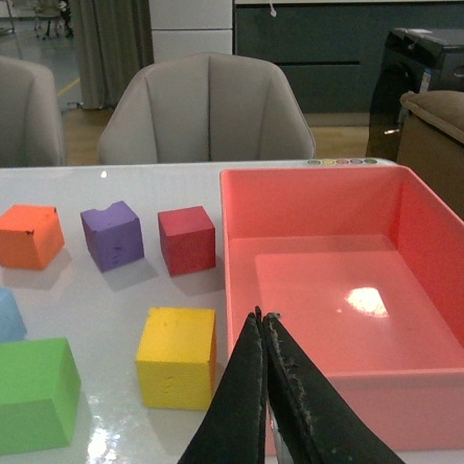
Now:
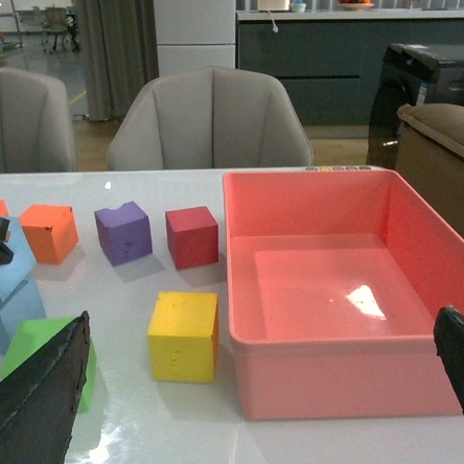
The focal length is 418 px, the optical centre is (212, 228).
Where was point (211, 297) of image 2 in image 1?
[207, 313]
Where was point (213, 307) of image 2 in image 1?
[210, 325]
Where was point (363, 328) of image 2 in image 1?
[374, 344]
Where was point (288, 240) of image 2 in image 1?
[291, 242]
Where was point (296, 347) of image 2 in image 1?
hidden
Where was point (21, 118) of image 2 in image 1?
[6, 109]
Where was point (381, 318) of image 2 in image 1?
[395, 332]
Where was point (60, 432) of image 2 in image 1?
on the gripper
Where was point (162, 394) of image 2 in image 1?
[153, 423]
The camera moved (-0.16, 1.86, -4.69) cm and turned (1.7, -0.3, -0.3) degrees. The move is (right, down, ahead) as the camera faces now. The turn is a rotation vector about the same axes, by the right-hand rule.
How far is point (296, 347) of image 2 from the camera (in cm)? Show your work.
Match in image 1: hidden, so can't triangulate
Estimated depth ≈ 31.0 cm
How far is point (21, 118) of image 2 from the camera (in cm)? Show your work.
Match in image 1: (6, 109)
Lens distortion: small
Corrected for the turn = (6, 109) rotated by (-1.7, 0.3, 0.3) degrees = (11, 122)
Disparity in x = 11 - 21 = -10 px
Pixels from centre = 11 - 212 = -201 px
Depth = (focal length * move right - pixels from centre * move ahead) / disparity = (418 * (-0.16) - (-201) * (-4.69)) / (-10) = (-66.88 - 942.69) / (-10) = -1009.57 / (-10) = 101.0 cm
